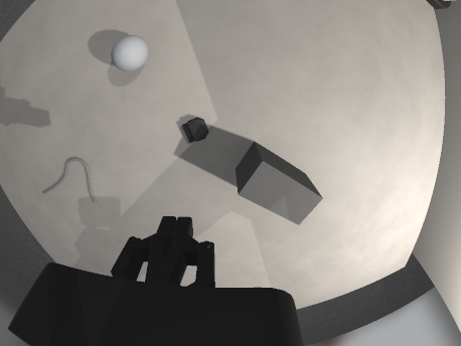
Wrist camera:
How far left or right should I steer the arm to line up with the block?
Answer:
Something like 3.2 in right.
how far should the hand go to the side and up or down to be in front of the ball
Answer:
Jog 2.3 in left and 4.8 in up.
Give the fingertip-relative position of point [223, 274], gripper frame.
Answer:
Approximately 1.1 in right, 9.0 in down and 5.3 in forward.
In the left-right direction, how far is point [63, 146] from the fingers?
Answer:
I'd say 8.0 in left.
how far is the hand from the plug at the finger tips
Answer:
Roughly 4.9 in.
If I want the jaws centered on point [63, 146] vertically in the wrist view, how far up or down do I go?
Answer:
Jog 0.9 in up.
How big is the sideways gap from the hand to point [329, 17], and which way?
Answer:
5.8 in right.
